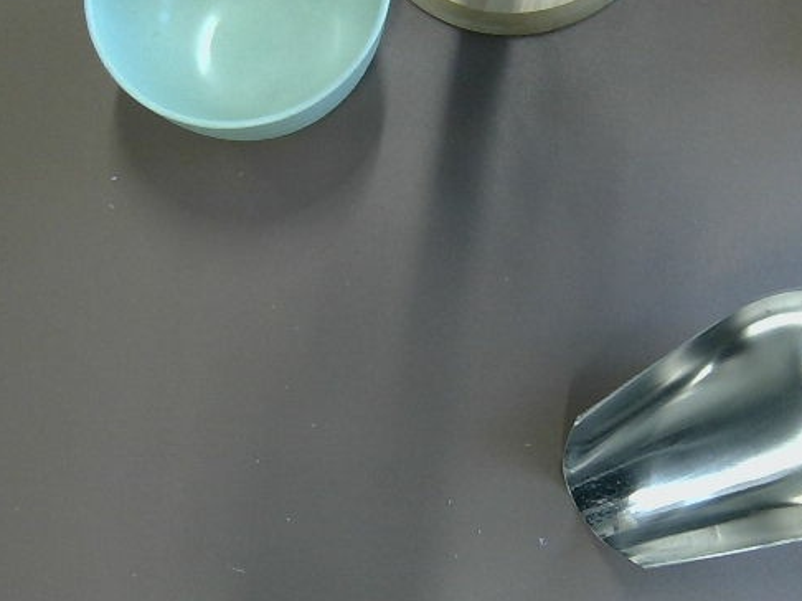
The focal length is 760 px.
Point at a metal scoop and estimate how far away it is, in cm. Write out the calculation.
Location: (771, 431)
Endpoints: (725, 319), (768, 544)
Apparent size = sqrt((768 - 725)**2 + (544 - 319)**2) = 229 px
Real size ~ 10.0 cm
Depth = focal length * real size / apparent size = 760 * 10.0 / 229 = 33.2 cm
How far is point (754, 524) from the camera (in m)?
0.333
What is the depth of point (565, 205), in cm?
36.6
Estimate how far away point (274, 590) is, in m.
0.352
